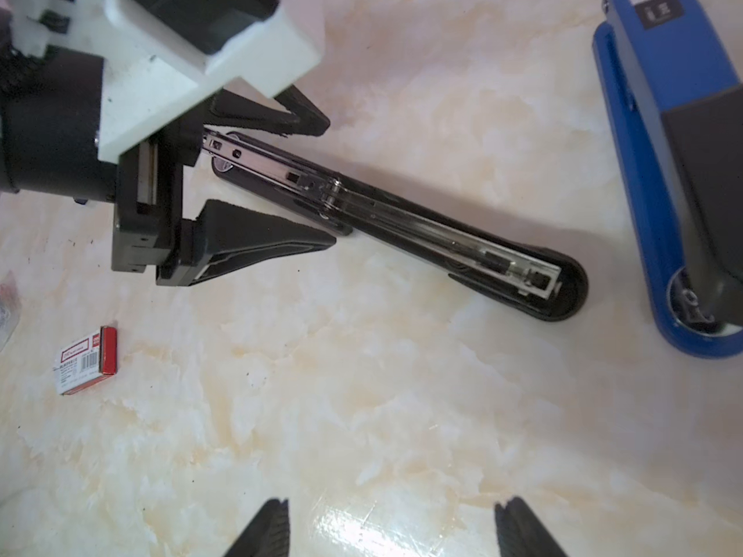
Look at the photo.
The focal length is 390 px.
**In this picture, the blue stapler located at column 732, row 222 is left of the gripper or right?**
Right

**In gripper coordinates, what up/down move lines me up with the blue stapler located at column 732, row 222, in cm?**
Up by 5.7 centimeters

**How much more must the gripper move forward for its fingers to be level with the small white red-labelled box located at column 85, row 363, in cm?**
~21.6 centimeters

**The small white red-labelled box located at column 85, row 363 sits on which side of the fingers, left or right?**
Left

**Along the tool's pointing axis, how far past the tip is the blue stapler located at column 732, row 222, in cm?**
~4.2 centimeters

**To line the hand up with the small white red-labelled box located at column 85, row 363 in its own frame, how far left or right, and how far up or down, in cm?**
Left by 25.8 centimeters / down by 11.0 centimeters

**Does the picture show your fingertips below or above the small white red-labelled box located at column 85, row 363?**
Below

